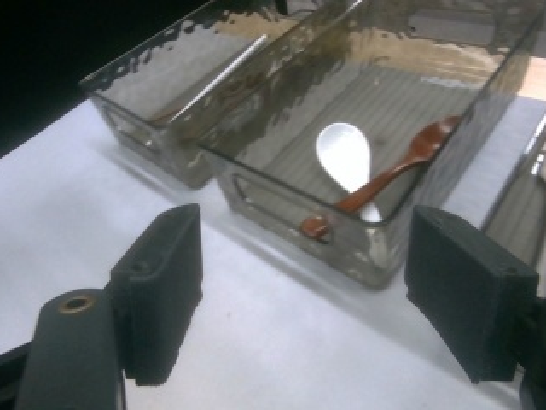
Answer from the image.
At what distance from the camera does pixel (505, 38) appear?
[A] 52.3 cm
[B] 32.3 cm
B
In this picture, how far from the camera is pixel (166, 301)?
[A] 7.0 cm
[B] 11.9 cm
A
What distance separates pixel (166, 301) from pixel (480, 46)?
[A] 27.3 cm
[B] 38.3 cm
B
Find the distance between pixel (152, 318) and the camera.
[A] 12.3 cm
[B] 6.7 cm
B
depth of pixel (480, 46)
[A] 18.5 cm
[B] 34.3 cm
B
